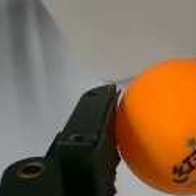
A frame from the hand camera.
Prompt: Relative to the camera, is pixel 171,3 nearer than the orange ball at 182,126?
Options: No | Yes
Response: No

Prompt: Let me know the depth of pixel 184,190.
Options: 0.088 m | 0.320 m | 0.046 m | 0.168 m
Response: 0.088 m

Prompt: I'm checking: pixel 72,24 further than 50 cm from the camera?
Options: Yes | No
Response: No

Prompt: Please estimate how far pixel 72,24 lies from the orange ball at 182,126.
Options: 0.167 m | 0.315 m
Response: 0.167 m

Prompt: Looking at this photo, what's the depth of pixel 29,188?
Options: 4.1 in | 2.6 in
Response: 2.6 in

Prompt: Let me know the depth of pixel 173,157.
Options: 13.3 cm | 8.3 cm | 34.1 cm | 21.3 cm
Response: 8.3 cm

